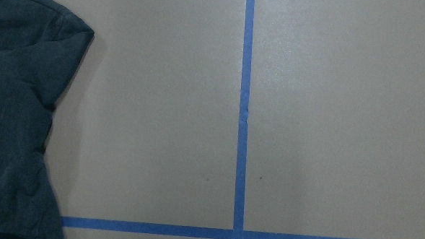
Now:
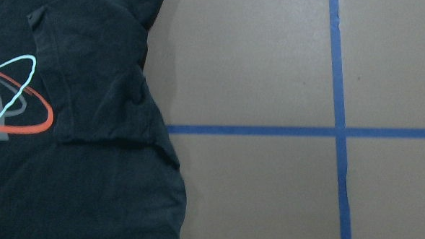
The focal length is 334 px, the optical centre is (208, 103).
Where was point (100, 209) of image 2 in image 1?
out of view
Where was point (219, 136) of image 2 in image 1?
[116, 233]
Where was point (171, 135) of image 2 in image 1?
[66, 228]
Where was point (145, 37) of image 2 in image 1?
[49, 119]
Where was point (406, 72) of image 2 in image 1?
[307, 175]
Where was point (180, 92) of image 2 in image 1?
[81, 181]
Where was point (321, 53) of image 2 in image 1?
[227, 148]
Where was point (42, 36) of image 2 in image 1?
out of view
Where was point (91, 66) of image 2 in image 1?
out of view
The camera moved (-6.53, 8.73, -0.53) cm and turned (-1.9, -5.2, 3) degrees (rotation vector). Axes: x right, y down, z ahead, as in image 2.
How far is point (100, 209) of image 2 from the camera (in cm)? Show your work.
In image 1: out of view, so can't triangulate
Depth by eye: about 34.3 cm
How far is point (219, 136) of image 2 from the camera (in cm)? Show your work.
In image 1: (116, 233)
Lens distortion: small
Without the rotation = (116, 233) rotated by (1.9, 5.2, -3) degrees = (155, 222)
Shift in y = 222 - 136 = 86 px
Pixels from centre = 222 - 103 = 119 px
Depth = (focal length * move down - pixels from centre * move ahead) / shift = (334 * 8.73 - 119 * (-0.53)) / 86 = (2915.82 - (-63.07)) / 86 = 2978.89 / 86 = 34.6 cm
